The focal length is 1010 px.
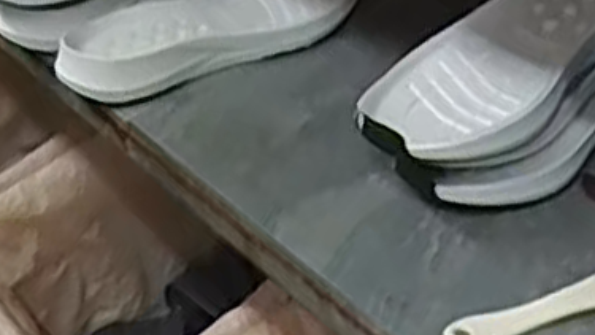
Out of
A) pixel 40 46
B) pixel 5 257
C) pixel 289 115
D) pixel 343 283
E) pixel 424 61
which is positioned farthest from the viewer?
pixel 5 257

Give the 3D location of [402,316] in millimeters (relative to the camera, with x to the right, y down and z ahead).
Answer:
(61, 87, 598)

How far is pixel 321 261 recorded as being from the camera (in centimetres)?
64.6

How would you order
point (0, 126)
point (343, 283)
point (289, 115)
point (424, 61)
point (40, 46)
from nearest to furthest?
point (343, 283) < point (424, 61) < point (289, 115) < point (40, 46) < point (0, 126)

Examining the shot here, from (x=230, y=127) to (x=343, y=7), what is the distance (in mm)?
191

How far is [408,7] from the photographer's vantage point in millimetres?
912

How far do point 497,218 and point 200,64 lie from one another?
0.285 m

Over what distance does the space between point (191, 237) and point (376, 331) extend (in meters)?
1.061

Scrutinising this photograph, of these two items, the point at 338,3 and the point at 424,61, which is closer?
the point at 424,61

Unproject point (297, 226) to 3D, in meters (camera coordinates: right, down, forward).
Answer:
(0.000, 0.039, 0.675)

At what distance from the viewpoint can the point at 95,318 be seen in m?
1.589

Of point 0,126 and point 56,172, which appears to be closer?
point 56,172

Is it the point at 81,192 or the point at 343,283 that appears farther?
the point at 81,192

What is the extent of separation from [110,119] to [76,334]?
0.852 metres

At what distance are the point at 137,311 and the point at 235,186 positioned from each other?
975 mm

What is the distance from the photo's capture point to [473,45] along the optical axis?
0.704 meters

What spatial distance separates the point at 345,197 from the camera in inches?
27.44

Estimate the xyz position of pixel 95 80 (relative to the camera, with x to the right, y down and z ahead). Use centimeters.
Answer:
(-16.1, -7.0, 80.2)

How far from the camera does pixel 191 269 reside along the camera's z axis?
1662 mm

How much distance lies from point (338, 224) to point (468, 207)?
0.086 metres

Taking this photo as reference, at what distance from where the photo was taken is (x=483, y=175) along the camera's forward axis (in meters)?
0.661

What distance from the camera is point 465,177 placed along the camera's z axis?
2.153ft

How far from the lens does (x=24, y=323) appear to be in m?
1.305
